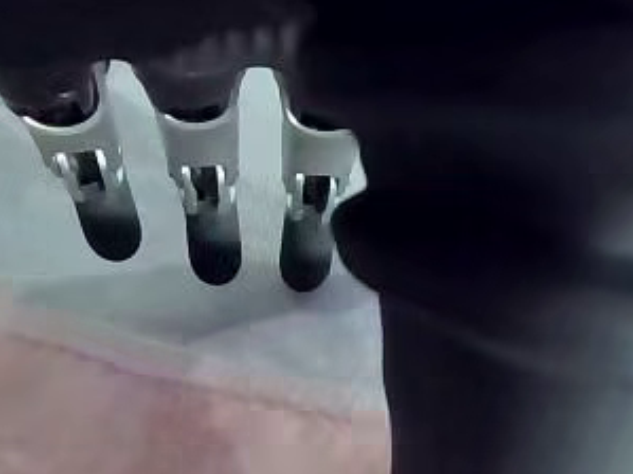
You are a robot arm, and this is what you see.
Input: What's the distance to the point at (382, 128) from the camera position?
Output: approx. 60 millimeters
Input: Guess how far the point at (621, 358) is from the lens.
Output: approx. 50 millimeters
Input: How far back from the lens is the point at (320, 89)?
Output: approx. 69 millimeters
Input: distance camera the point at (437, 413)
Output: approx. 61 millimeters
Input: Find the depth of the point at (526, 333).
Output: approx. 52 millimeters
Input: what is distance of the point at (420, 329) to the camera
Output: approx. 60 millimeters
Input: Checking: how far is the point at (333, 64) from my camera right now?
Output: approx. 65 millimeters
